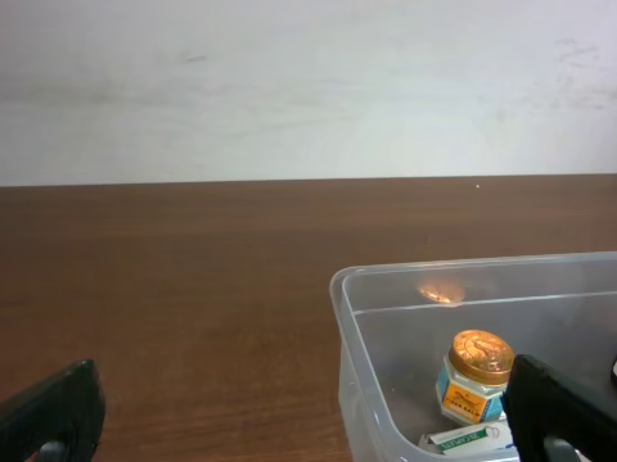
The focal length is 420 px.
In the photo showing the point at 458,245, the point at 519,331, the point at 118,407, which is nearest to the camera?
the point at 118,407

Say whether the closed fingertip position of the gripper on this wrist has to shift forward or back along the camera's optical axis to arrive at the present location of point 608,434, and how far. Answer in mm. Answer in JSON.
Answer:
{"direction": "back", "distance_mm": 31}

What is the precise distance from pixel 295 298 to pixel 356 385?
0.659 ft

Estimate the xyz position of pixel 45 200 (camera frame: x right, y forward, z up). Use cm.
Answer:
(-34.2, 54.0, 3.9)

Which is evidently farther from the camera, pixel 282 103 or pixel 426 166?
pixel 426 166

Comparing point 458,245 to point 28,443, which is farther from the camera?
point 458,245

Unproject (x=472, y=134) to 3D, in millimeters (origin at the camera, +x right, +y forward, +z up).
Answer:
(253, 642, 150)

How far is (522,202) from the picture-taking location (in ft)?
1.97

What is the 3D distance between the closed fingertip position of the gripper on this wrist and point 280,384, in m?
0.22

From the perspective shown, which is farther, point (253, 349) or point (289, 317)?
point (289, 317)

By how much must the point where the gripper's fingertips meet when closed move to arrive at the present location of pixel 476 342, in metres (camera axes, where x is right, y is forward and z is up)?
(0.109, 0.173, -0.038)

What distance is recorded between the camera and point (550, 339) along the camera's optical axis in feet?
1.03

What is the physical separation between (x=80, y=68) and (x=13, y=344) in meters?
0.36

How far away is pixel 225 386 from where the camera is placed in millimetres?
297

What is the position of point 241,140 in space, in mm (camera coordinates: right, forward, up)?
(-96, 592, 128)

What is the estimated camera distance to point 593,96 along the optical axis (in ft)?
2.11

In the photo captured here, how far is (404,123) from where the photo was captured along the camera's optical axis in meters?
0.62

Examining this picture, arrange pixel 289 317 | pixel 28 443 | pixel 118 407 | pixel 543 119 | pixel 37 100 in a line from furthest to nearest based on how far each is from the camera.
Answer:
pixel 543 119, pixel 37 100, pixel 289 317, pixel 118 407, pixel 28 443

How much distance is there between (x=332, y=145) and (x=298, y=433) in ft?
1.42

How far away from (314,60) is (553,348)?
43.6 cm

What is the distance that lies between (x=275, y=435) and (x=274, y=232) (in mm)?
261

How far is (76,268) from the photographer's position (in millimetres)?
414

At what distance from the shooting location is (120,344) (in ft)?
1.08

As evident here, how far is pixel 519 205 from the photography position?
0.59 meters

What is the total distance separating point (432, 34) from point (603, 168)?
0.40 m

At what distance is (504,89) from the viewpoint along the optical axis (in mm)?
616

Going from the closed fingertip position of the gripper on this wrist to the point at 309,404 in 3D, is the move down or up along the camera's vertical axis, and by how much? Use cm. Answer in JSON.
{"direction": "down", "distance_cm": 8.6}
